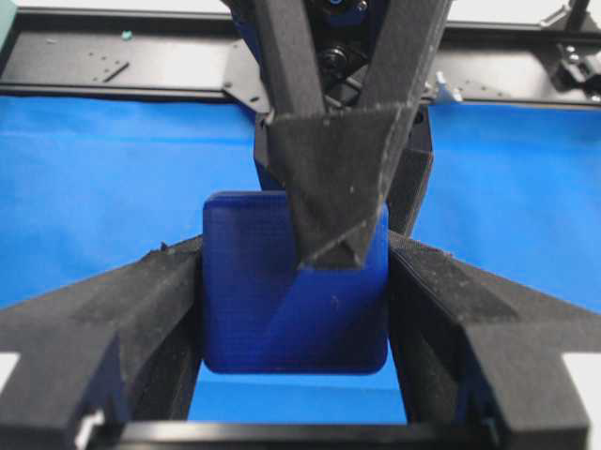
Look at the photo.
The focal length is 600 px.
### As seen in the photo, which lies farther from the camera: the block near column 283, row 300 or the point at column 174, row 70?
(A) the point at column 174, row 70 (B) the block near column 283, row 300
(A)

### hey which is further back, the point at column 185, row 323 or the point at column 71, row 167
(A) the point at column 71, row 167 (B) the point at column 185, row 323
(A)

### How far off is the point at column 163, row 66 from whoever took this picture?
(A) 137.2 cm (B) 69.1 cm (C) 34.8 cm (D) 17.5 cm
(B)

### Looking at this photo, what's the depth of the point at column 487, row 215?
(A) 53.3 cm (B) 35.4 cm
(A)

### What's the range from the camera to the point at column 202, row 191?
(A) 54.6 cm (B) 31.2 cm (C) 17.8 cm
(A)

